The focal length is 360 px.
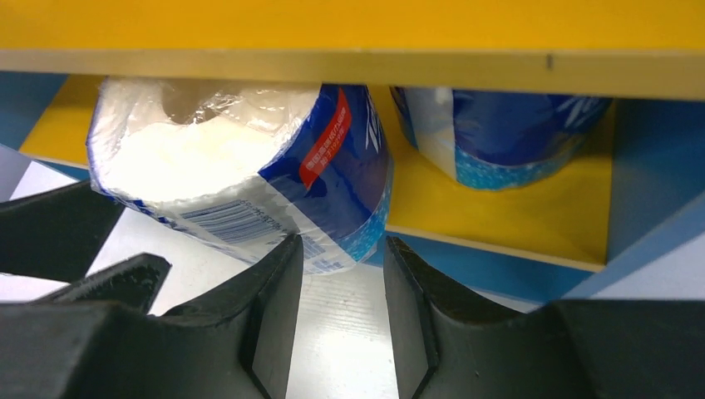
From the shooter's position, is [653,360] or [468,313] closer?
[653,360]

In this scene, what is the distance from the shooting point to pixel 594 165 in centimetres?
18.5

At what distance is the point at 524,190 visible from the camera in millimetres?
191

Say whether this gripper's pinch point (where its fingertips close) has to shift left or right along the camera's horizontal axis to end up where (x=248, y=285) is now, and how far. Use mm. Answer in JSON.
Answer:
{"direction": "left", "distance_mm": 22}

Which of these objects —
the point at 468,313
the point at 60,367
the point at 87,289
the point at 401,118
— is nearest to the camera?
the point at 60,367

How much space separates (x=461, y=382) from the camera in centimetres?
5.7

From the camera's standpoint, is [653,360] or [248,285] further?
[248,285]

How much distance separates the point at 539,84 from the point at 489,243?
4.91 inches

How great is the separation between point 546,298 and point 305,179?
25.1cm

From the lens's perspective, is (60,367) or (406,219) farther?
(406,219)

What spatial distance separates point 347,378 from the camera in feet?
1.02

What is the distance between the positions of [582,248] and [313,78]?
153 mm

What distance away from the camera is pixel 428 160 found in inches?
8.18

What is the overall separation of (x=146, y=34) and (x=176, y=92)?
0.02m

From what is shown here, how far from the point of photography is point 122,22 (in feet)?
0.40

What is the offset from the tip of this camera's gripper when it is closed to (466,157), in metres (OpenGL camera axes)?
(0.058, 0.038, -0.021)

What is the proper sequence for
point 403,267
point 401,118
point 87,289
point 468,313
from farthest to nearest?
point 401,118, point 87,289, point 403,267, point 468,313

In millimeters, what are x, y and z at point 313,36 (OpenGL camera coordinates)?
(-9, 40, -89)

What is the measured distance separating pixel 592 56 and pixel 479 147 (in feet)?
0.31

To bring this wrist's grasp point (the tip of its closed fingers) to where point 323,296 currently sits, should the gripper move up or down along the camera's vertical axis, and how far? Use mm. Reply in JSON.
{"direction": "down", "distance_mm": 76}

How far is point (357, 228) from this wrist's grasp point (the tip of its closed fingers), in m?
0.02

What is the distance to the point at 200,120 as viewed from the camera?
122 millimetres

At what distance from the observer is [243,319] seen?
0.227 feet

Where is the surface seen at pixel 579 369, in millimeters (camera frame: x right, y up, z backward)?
(20, -15, -31)

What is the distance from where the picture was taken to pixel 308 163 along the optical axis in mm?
118

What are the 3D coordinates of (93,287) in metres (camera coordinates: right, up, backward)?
(-0.092, -0.032, -0.128)

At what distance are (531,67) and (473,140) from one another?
85mm
